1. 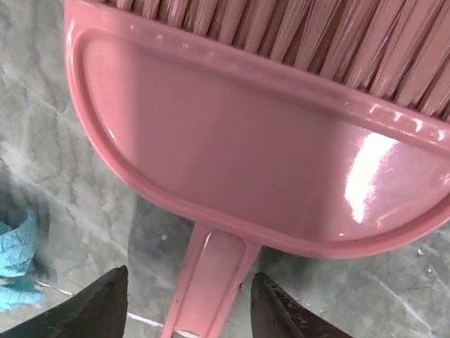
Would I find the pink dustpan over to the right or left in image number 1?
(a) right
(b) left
a
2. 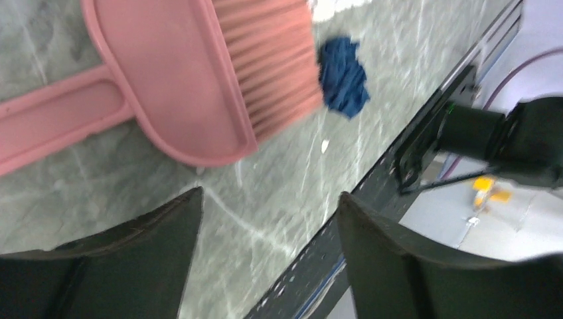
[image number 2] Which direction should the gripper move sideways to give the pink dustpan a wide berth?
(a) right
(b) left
a
